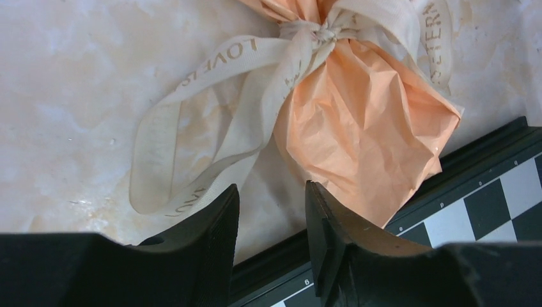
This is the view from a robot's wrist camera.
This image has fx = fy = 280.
Find which of the spot at (385, 48) and the spot at (268, 167) lies farther from the camera. the spot at (268, 167)
Straight-line distance, the spot at (113, 114) to the spot at (96, 219)? 2.6 inches
What's the camera depth reading for the spot at (113, 114)? 6.6 inches
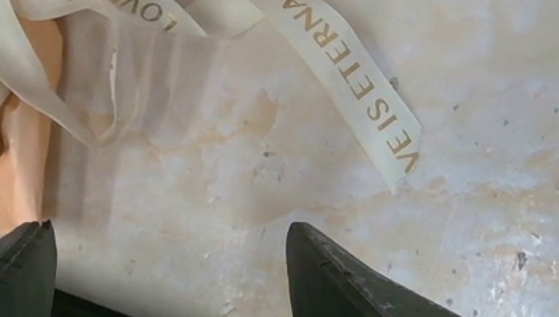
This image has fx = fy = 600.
Find which of the spot at (312, 286) and the spot at (338, 133) lies farther from the camera. the spot at (338, 133)
Straight-line distance, the spot at (556, 48) to the spot at (361, 77)? 2.9 inches
What's the camera depth reading for the spot at (361, 77)? 10.3 inches
